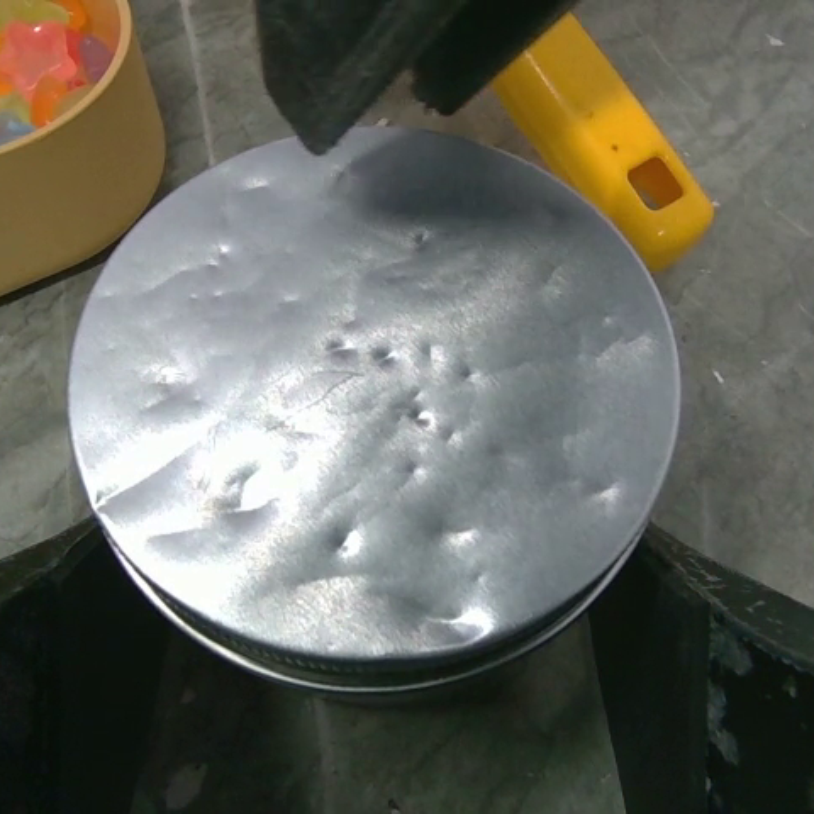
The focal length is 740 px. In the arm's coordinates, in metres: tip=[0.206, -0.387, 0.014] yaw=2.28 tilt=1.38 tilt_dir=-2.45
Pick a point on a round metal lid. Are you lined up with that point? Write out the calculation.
Round metal lid: at (375, 363)
Where the gripper would land if it went straight down: (387, 497)
Error right in the picture ≈ -0.004 m
Error up in the picture ≈ -0.005 m, ignoring height (the point only appears above the landing spot because of the viewpoint)
Picture right, in the arm's axes = (cos(yaw), sin(yaw)) = (cos(2.28), sin(2.28)) = (-0.651, 0.759)
Picture up, in the arm's axes = (-sin(yaw), cos(yaw)) = (-0.759, -0.651)
Move = error right * picture right + error up * picture up = -0.004 * (-0.651, 0.759) + (-0.005) * (-0.759, -0.651) = (0.006, 0.000) m
Goal = tip + move = (0.206, -0.387) + (0.006, 0.000) = (0.212, -0.387) m
Distance to move = sqrt(0.006^2 + 0.000^2) = 0.006 m
Lined up (within 0.02 m)? 0.006 < 0.02, so yes
